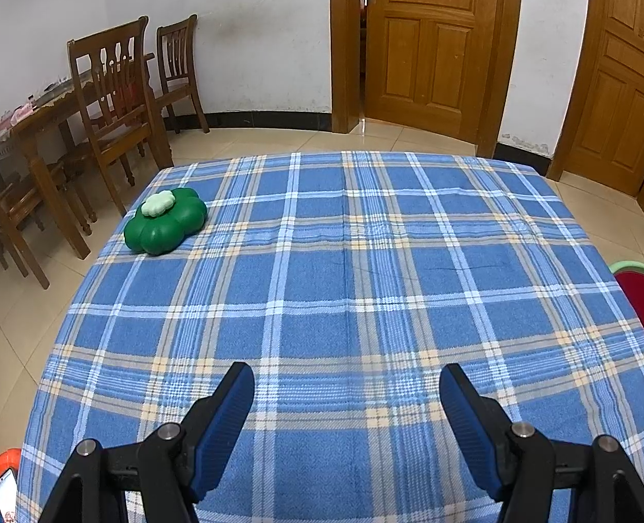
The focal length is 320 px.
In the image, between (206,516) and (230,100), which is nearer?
(206,516)

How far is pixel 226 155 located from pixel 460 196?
5.621ft

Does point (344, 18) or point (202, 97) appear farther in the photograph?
point (202, 97)

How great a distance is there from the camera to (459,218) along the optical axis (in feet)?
0.970

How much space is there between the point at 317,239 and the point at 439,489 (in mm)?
220

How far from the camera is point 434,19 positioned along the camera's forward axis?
1.353 meters

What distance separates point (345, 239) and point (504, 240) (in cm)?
15.3

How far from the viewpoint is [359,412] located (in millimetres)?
170

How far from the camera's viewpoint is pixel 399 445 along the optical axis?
0.500ft

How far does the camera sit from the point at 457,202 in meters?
0.314

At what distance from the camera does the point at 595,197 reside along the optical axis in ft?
4.361

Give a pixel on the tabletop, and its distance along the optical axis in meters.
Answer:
(354, 305), 0.228 meters

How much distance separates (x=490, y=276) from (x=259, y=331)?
0.625 ft

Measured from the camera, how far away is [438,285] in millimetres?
235

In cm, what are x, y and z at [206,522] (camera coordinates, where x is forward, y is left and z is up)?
(12.3, 7.0, -14.3)

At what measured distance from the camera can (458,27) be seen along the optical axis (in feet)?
4.305

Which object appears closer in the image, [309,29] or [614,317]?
[614,317]

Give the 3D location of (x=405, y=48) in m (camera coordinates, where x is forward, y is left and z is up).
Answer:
(1.576, -0.475, 1.327)
